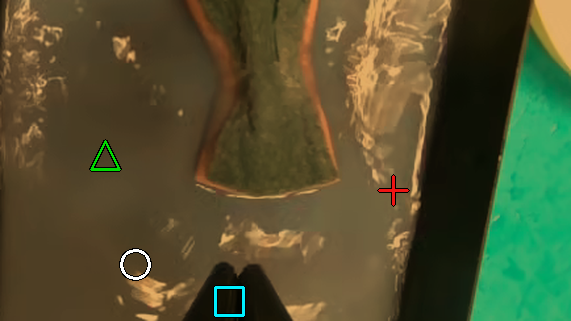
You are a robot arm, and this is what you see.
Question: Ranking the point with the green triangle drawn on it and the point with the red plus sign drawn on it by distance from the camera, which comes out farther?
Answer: The point with the red plus sign drawn on it.

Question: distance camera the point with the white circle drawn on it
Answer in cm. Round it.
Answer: About 17cm.

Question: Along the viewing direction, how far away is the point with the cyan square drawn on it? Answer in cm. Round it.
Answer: About 8cm.

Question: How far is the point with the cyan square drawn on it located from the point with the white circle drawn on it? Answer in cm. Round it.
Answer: About 11cm.

